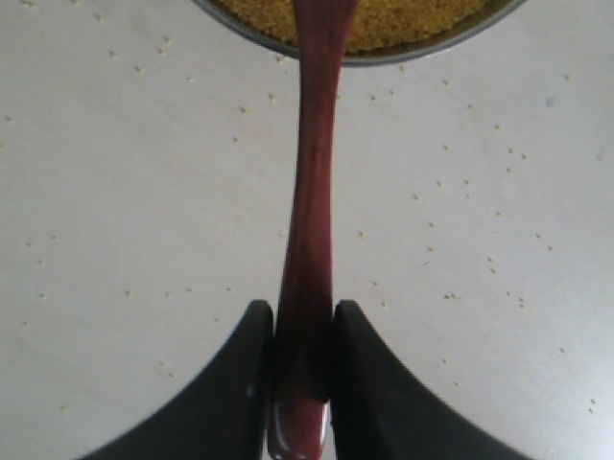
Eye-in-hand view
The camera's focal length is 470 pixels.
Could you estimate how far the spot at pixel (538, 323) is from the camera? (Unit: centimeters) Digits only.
26.2
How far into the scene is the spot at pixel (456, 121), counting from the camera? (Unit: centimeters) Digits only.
21.6
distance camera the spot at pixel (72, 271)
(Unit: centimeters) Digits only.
22.9
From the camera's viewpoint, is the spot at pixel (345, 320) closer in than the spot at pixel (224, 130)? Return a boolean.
true
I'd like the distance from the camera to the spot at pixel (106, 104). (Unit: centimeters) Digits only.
20.2
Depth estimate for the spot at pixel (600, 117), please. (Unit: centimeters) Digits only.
22.1
